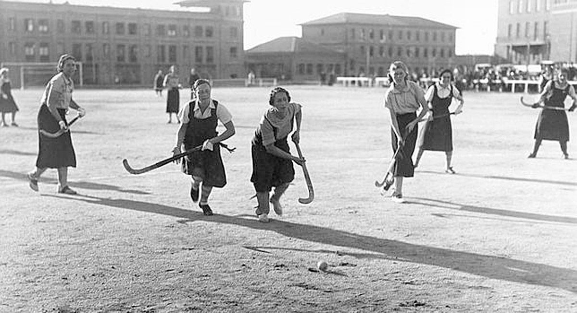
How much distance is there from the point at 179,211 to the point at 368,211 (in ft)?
7.31

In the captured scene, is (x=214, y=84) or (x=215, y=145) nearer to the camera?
(x=215, y=145)

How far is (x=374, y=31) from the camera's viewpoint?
70312 millimetres

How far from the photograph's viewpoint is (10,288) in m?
5.96

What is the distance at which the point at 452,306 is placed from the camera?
555 cm

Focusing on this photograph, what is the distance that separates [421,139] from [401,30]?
5872 cm

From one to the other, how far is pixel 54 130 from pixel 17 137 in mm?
9601

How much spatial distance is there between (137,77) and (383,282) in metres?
69.4

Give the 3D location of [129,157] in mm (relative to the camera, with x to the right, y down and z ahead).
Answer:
(-3005, 23, 14891)

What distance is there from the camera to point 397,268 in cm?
664

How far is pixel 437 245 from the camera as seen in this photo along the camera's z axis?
751 centimetres

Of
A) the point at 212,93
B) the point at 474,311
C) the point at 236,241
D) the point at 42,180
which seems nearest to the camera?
the point at 474,311

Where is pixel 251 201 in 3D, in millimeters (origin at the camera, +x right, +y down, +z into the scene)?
(-474, 571, 10008)

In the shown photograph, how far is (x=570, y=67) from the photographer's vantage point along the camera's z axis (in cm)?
5075

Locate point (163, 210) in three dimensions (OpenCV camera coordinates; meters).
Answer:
(-1.48, 0.64, 9.32)

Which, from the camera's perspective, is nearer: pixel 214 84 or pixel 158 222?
pixel 158 222

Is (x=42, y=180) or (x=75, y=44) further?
(x=75, y=44)

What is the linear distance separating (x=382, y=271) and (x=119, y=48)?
68.1 metres

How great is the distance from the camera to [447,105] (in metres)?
12.5

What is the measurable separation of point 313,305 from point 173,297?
1.03 metres

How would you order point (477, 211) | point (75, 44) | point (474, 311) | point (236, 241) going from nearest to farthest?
point (474, 311), point (236, 241), point (477, 211), point (75, 44)

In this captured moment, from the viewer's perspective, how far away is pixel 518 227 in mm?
8406

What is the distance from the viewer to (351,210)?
9.38 m
